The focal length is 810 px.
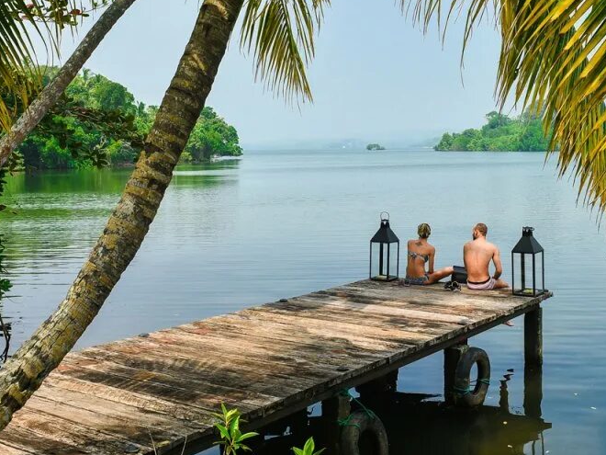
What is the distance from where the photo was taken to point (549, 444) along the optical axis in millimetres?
9645

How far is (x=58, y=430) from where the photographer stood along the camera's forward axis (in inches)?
235

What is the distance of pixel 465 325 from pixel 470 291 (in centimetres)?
245

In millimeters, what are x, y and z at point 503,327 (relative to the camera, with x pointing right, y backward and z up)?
(3896, -15601, -1942)

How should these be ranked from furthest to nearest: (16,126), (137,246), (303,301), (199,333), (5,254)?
(5,254), (303,301), (199,333), (16,126), (137,246)

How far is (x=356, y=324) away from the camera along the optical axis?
9.84 m

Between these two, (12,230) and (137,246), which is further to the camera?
(12,230)

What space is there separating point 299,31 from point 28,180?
2441 inches

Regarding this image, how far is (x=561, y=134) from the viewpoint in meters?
4.54

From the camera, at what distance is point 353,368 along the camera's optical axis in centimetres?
773

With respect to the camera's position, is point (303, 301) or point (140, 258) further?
point (140, 258)

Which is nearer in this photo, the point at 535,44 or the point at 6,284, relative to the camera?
the point at 535,44

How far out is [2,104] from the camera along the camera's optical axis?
161 inches

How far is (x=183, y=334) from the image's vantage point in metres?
9.22

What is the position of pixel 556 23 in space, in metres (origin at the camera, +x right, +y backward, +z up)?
(1.37, -4.28, 1.10)

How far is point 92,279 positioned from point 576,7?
8.94 feet

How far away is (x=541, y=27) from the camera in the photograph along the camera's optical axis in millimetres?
3649

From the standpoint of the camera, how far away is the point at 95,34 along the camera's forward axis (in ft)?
26.6

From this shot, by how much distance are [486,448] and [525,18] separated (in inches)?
248

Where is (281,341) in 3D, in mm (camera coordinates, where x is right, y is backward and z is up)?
(-234, -8908, -1251)

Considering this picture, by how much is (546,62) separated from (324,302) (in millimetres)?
6986

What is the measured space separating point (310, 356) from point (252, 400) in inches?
66.3

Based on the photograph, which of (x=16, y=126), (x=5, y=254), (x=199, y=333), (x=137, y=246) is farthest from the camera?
(x=5, y=254)
